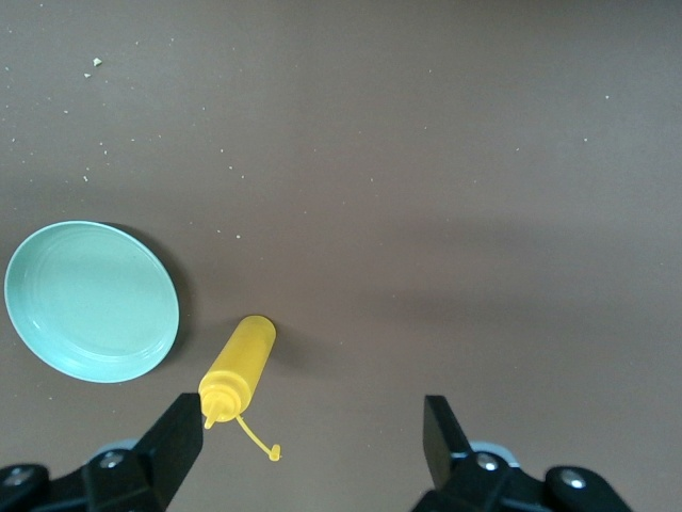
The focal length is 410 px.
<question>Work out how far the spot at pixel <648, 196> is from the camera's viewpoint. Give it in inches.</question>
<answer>Roughly 17.7 in from the viewpoint.</answer>
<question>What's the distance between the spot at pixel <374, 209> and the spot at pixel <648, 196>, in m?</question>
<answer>Around 0.302 m.</answer>
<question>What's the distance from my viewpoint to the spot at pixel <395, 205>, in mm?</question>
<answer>About 456 mm.</answer>
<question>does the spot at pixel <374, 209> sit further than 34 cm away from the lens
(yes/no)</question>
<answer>Yes</answer>
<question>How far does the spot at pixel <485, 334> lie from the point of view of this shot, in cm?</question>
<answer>49.3 cm.</answer>
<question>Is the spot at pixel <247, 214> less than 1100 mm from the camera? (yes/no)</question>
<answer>Yes</answer>
